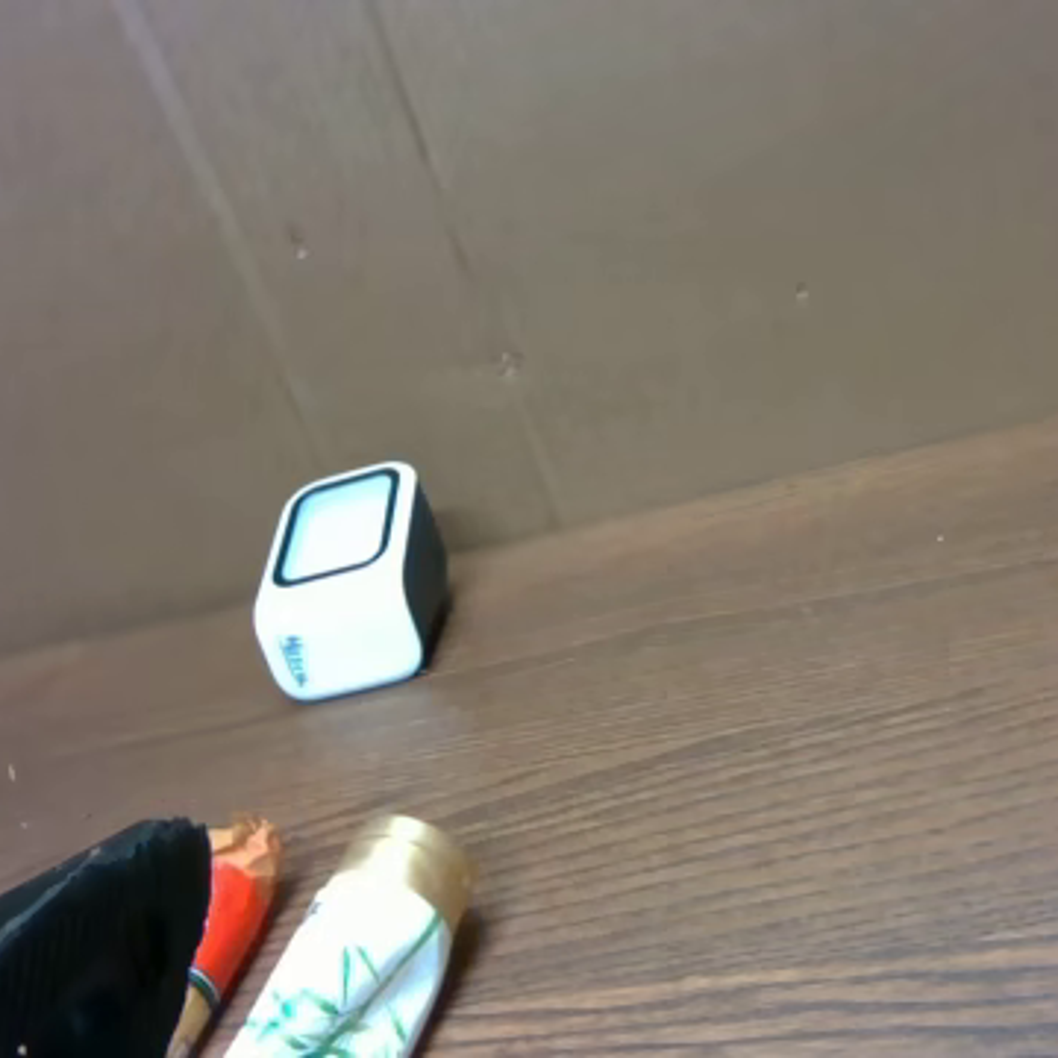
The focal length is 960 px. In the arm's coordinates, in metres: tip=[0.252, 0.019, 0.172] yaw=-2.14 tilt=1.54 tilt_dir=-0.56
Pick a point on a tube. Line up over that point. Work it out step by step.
Tube: pixel (345, 1003)
Where the gripper would land: below the picture
Gap right in the picture ≈ -0.140 m
Gap up in the picture ≈ 0.121 m
Picture right, in the arm's axes = (cos(yaw), sin(yaw)) = (cos(-2.14), sin(-2.14)) = (-0.539, -0.842)
Picture up, in the arm's axes = (-sin(yaw), cos(yaw)) = (0.842, -0.539)
Move = gap right × picture right + gap up × picture up = -0.140 × (-0.539, -0.842) + 0.121 × (0.842, -0.539) = (0.177, 0.053) m
Goal = tip + move = (0.252, 0.019) + (0.177, 0.053) = (0.429, 0.072) m
Length of the move = √(0.177² + 0.053²) = 0.185 m
Lined up before the move (within 0.02 m)? 0.185 ≥ 0.02, so no
